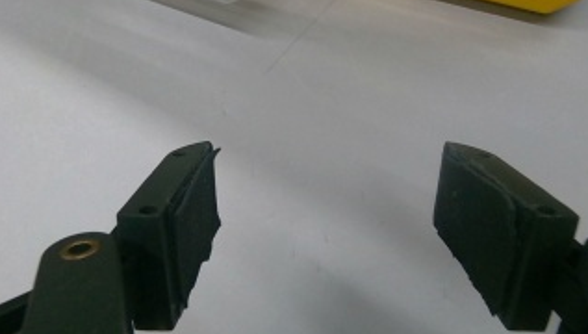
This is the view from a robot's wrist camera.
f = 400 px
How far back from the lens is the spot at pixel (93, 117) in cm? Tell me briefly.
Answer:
Roughly 20.0 centimeters.
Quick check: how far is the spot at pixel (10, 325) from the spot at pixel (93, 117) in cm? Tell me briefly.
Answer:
Roughly 15.5 centimeters.
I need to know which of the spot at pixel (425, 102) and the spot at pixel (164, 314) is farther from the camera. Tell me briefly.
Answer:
The spot at pixel (425, 102) is the farther one.
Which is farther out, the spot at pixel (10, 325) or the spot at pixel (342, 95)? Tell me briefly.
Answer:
My answer is the spot at pixel (342, 95).
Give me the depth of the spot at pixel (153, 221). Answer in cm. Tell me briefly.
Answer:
About 7.0 centimeters from the camera.
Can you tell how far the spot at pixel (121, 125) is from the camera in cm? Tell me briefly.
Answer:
It's roughly 19.5 centimeters from the lens.
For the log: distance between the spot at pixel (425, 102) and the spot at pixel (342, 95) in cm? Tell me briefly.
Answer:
Roughly 3.8 centimeters in a straight line.
